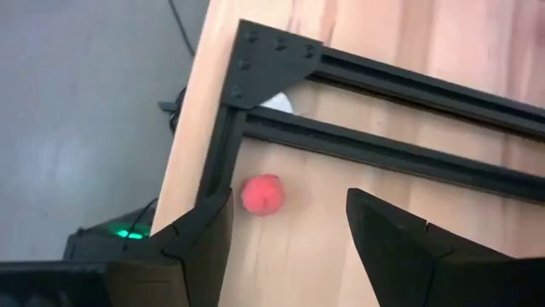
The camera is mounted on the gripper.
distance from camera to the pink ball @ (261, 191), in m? 0.184 m
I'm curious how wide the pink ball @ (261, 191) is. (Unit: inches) 1.1 in
